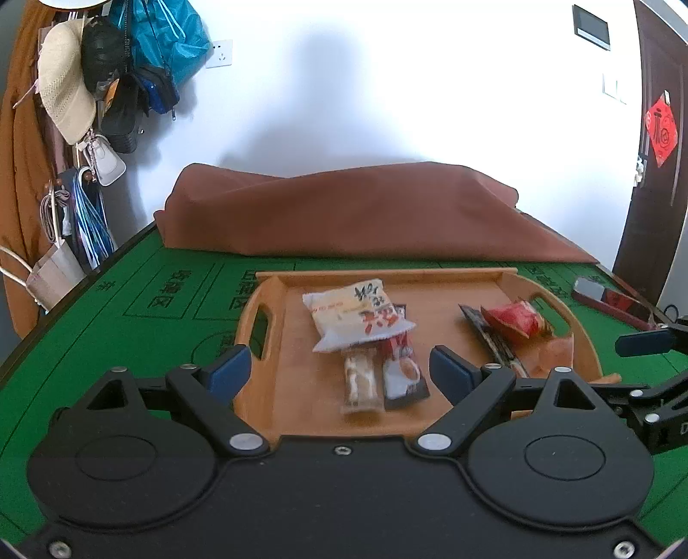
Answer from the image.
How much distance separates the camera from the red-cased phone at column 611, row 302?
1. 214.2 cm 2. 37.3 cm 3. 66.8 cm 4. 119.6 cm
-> 2. 37.3 cm
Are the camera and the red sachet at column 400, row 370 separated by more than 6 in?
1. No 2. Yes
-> 2. Yes
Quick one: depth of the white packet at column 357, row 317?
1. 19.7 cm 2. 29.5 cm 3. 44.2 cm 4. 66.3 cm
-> 2. 29.5 cm
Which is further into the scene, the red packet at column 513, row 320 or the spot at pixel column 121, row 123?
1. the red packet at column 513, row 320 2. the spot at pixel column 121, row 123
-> 2. the spot at pixel column 121, row 123
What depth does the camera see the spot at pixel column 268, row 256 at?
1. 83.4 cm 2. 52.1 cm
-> 2. 52.1 cm
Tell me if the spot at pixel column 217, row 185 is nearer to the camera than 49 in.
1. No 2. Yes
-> 2. Yes
